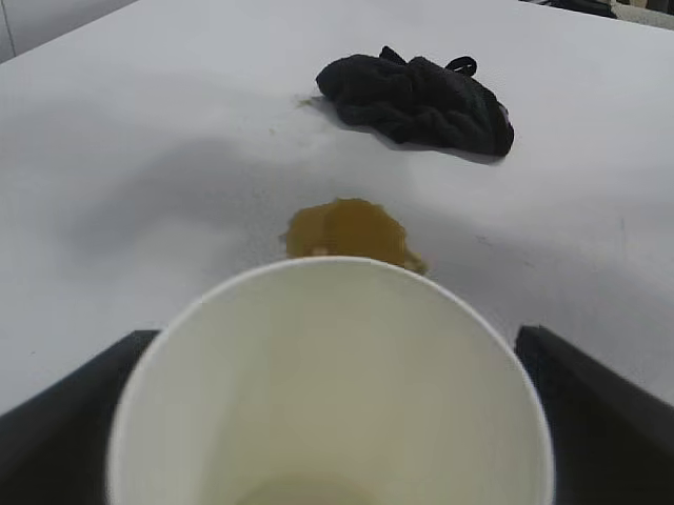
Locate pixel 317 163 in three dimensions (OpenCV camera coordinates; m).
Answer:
(-0.013, -0.038, 0.274)

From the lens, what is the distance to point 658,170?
294mm

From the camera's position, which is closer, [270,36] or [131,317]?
[131,317]

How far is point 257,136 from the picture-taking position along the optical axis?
28.9 cm

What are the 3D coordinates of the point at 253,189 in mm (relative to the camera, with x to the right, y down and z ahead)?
(-43, -23, 256)

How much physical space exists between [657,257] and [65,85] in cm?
31.9

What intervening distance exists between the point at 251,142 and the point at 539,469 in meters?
0.225

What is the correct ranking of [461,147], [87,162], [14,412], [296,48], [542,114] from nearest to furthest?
1. [14,412]
2. [87,162]
3. [461,147]
4. [542,114]
5. [296,48]

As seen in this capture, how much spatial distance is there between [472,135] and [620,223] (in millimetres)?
84

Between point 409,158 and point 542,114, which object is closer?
point 409,158

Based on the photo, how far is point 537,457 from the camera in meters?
0.097

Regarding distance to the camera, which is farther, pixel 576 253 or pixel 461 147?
pixel 461 147

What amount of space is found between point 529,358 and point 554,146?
22.2 cm

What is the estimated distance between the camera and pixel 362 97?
0.296m

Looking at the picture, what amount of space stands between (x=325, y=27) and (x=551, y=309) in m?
0.275

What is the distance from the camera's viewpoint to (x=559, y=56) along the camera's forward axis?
0.388 meters

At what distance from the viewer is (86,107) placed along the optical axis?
29.6 centimetres

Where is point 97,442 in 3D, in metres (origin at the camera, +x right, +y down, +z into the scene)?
(-0.041, 0.034, 0.092)

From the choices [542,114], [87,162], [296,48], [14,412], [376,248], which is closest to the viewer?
[14,412]

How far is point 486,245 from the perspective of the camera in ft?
0.793

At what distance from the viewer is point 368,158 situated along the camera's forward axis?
28.1 centimetres

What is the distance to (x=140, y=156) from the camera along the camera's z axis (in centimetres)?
26.8

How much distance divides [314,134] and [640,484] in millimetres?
242
